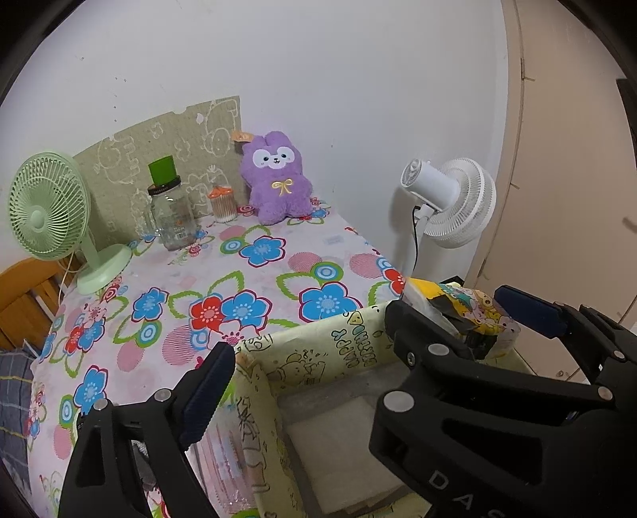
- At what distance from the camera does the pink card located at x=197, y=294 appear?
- Not visible
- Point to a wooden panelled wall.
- Wooden panelled wall not visible
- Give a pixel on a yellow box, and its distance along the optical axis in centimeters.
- x=319, y=351, 17.8cm
